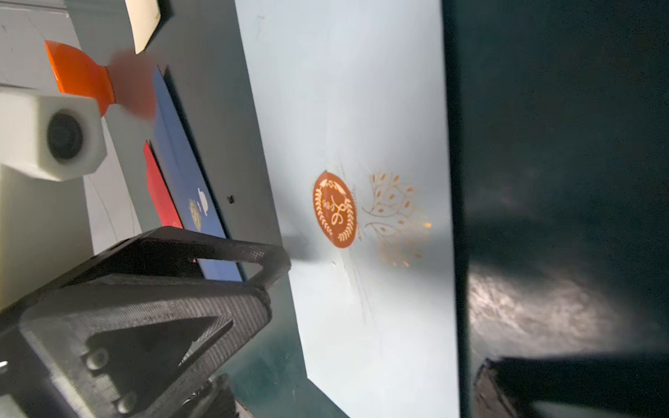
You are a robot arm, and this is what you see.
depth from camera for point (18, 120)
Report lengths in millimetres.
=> Approximately 112mm
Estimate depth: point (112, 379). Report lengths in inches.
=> Approximately 4.4in
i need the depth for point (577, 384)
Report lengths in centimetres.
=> Approximately 7.0cm
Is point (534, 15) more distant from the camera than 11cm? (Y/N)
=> N
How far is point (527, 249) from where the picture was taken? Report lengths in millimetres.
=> Approximately 73mm
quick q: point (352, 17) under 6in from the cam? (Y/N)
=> Y
